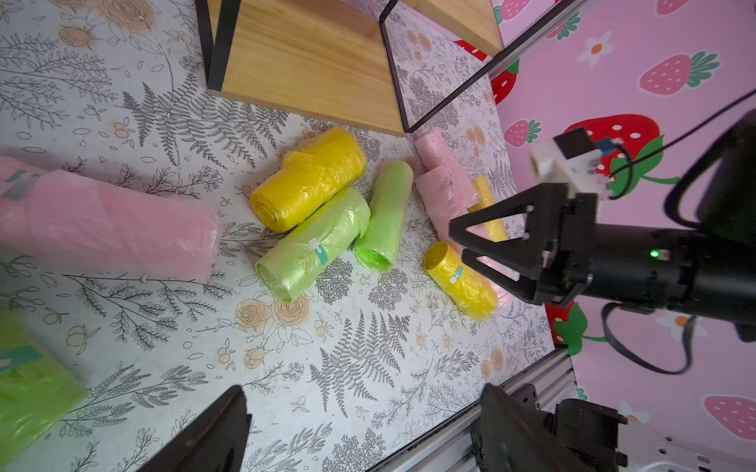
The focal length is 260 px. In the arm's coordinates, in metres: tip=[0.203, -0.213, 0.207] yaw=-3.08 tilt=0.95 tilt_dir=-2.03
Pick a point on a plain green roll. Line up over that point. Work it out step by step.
Plain green roll: pixel (384, 216)
Spot straight below the gripper: (248, 358)
Gap right in the picture: about 0.133 m
Gap up in the picture: about 0.153 m
Picture right, in the arm's axes = (cos(yaw), sin(yaw)) = (cos(-3.08), sin(-3.08)) = (-0.998, -0.062)
Picture up, in the arm's axes = (-sin(yaw), cos(yaw)) = (0.062, -0.998)
Move = gap right * picture right + gap up * picture up = 0.133 * (-0.998, -0.062) + 0.153 * (0.062, -0.998) = (-0.123, -0.161) m
Target = tip + move = (0.203, -0.213) + (-0.123, -0.161) = (0.080, -0.374) m
Distance to move = sqrt((-0.123)^2 + (-0.161)^2) = 0.203 m
Already lined up (within 0.02 m)? 0.203 >= 0.02, so no
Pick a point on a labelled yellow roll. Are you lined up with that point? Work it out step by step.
Labelled yellow roll: pixel (460, 279)
Spot straight below the gripper: (248, 358)
Gap right in the picture: about 0.271 m
Gap up in the picture: about 0.091 m
Picture right, in the arm's axes = (cos(yaw), sin(yaw)) = (cos(-3.08), sin(-3.08)) = (-0.998, -0.062)
Picture up, in the arm's axes = (-sin(yaw), cos(yaw)) = (0.062, -0.998)
Move = gap right * picture right + gap up * picture up = 0.271 * (-0.998, -0.062) + 0.091 * (0.062, -0.998) = (-0.265, -0.108) m
Target = tip + move = (0.203, -0.213) + (-0.265, -0.108) = (-0.062, -0.321) m
Distance to move = sqrt((-0.265)^2 + (-0.108)^2) = 0.286 m
Lined up (within 0.02 m)? 0.286 >= 0.02, so no
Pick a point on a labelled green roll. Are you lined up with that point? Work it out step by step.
Labelled green roll: pixel (315, 243)
Spot straight below the gripper: (248, 358)
Gap right in the picture: about 0.040 m
Gap up in the picture: about 0.103 m
Picture right, in the arm's axes = (cos(yaw), sin(yaw)) = (cos(-3.08), sin(-3.08)) = (-0.998, -0.062)
Picture up, in the arm's axes = (-sin(yaw), cos(yaw)) = (0.062, -0.998)
Move = gap right * picture right + gap up * picture up = 0.040 * (-0.998, -0.062) + 0.103 * (0.062, -0.998) = (-0.034, -0.105) m
Target = tip + move = (0.203, -0.213) + (-0.034, -0.105) = (0.169, -0.318) m
Distance to move = sqrt((-0.034)^2 + (-0.105)^2) = 0.110 m
Lined up (within 0.02 m)? 0.110 >= 0.02, so no
